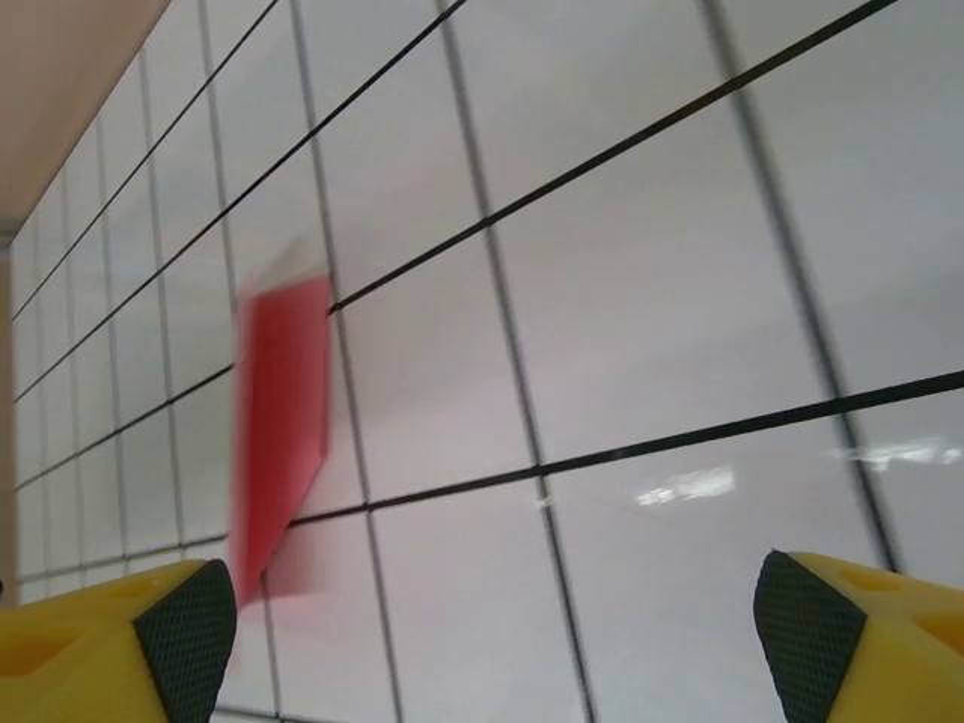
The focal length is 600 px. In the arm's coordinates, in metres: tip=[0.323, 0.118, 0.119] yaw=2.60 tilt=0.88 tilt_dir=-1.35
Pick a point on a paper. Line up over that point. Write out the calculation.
Paper: pixel (280, 428)
Going straight down, the gripper lands at: (729, 514)
Offset right in the picture ≈ -0.237 m
Offset up in the picture ≈ 0.033 m
Picture right, in the arm's axes = (cos(yaw), sin(yaw)) = (cos(2.60), sin(2.60)) = (-0.857, 0.516)
Picture up, in the arm's axes = (-sin(yaw), cos(yaw)) = (-0.516, -0.857)
Move = offset right × picture right + offset up × picture up = -0.237 × (-0.857, 0.516) + 0.033 × (-0.516, -0.857) = (0.186, -0.151) m
Goal = tip + move = (0.323, 0.118) + (0.186, -0.151) = (0.509, -0.033) m
Length of the move = √(0.186² + (-0.151)²) = 0.240 m
Lined up already (within 0.02 m)? 0.240 ≥ 0.02, so no
